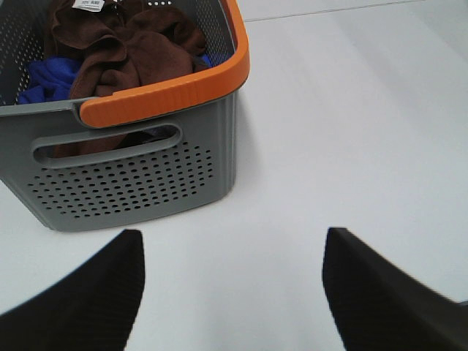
Q: How far does the hand have to reach forward to get level with the bright blue cloth at pixel (52, 77), in m? Digits only.
A: 0.358
Q: Relative to my gripper, is the bright blue cloth at pixel (52, 77) on the left or the right?
A: left
